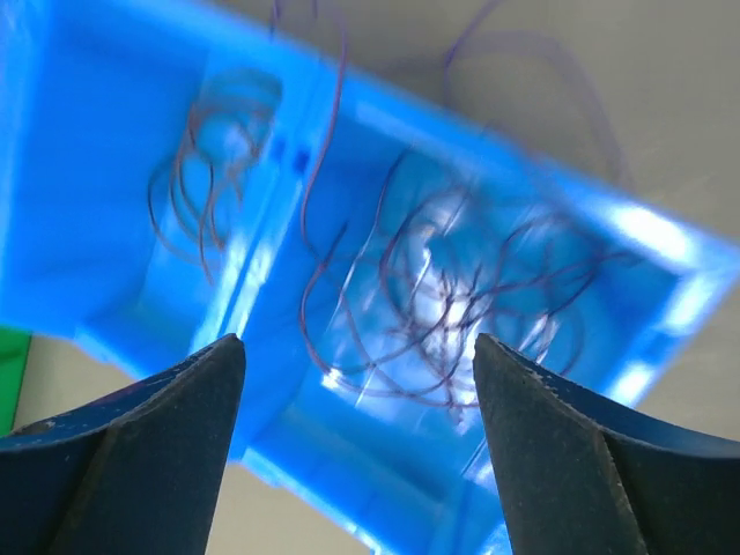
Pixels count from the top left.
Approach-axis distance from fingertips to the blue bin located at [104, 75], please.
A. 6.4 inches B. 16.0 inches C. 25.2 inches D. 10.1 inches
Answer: A
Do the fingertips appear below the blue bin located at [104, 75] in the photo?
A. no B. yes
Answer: B
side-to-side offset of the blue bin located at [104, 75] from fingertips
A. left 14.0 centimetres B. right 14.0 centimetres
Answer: A
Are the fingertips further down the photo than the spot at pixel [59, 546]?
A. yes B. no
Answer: B
